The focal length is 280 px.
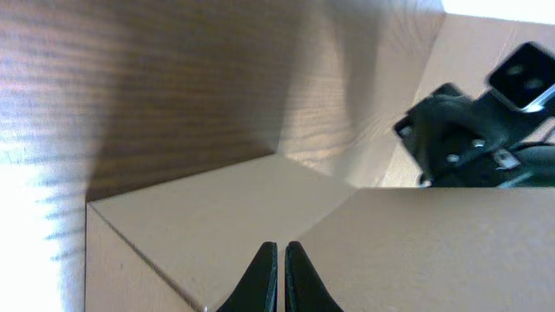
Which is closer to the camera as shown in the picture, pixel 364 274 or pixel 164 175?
pixel 364 274

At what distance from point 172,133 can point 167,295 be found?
10.6 cm

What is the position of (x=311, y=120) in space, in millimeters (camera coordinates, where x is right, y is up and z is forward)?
(40, 44, 350)

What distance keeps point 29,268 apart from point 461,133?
29.3 centimetres

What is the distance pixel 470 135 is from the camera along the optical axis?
0.22 metres

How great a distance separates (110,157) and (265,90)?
0.456 feet

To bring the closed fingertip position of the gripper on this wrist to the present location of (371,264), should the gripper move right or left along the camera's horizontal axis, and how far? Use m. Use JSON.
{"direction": "right", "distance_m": 0.043}

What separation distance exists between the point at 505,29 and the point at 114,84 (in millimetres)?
938

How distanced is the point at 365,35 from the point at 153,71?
1.037ft

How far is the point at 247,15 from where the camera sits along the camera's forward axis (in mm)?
202

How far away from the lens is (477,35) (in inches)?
29.74

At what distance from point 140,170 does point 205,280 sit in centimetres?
9.5

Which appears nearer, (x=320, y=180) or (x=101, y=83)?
(x=101, y=83)

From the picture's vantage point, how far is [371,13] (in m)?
0.38

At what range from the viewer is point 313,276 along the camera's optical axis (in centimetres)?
6.9

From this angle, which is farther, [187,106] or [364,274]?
[187,106]

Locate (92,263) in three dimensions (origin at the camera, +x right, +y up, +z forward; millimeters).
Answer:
(-109, -62, 162)

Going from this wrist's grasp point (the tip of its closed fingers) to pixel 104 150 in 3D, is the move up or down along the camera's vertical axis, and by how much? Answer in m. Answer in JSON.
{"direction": "up", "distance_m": 0.037}

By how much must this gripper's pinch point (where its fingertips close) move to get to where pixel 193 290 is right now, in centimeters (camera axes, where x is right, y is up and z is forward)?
(-3.3, -1.9, 1.5)

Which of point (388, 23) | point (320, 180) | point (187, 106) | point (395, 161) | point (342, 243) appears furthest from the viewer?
point (395, 161)

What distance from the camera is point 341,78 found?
1.229 feet

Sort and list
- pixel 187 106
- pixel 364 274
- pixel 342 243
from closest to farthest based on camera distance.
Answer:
pixel 364 274, pixel 342 243, pixel 187 106

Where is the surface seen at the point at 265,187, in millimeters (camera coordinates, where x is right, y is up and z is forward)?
(-10, -24, 216)

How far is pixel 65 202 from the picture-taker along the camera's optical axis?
0.487 feet

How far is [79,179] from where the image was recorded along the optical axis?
150 millimetres

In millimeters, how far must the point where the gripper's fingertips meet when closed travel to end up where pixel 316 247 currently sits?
51

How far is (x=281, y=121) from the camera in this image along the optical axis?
11.56 inches
